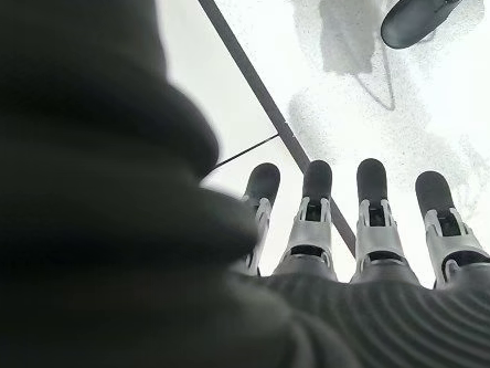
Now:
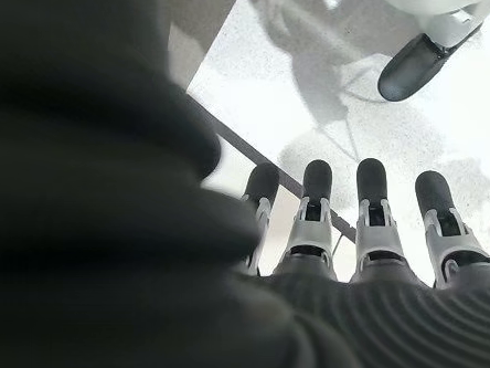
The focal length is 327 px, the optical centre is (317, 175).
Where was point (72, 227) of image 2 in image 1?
on the gripper
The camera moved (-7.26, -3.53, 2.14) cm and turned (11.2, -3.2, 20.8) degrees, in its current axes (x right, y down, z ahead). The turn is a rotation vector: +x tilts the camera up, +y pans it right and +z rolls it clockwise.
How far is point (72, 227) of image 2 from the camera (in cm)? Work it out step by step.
In image 1: it moves with the camera, so can't triangulate
Depth by eye ≈ 4.5 cm
